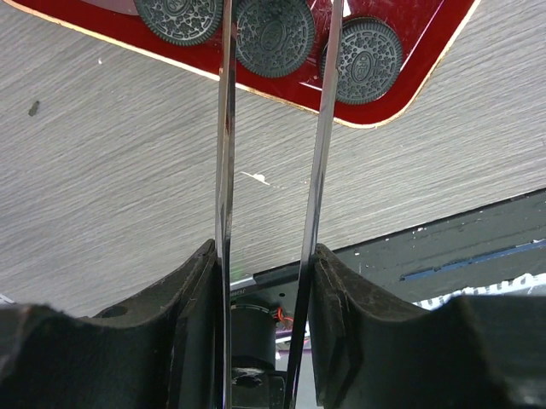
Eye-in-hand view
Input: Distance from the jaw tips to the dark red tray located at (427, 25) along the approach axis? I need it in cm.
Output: 11.0 centimeters
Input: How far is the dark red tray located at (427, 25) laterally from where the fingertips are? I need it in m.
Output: right 0.089 meters
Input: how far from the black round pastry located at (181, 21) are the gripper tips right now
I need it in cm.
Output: 12.6 centimeters
